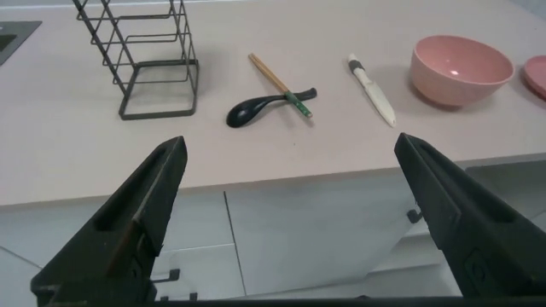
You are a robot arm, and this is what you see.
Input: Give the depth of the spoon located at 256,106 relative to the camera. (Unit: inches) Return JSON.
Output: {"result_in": 16.6}
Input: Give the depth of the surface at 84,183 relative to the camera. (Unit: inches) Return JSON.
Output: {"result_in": 14.1}
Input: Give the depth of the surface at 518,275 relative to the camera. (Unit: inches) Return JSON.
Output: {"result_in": 2.5}
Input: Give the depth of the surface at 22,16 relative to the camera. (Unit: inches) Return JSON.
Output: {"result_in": 25.9}
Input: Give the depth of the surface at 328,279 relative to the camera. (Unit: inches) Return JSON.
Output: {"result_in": 37.4}
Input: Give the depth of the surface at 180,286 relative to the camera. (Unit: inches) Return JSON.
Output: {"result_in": 29.9}
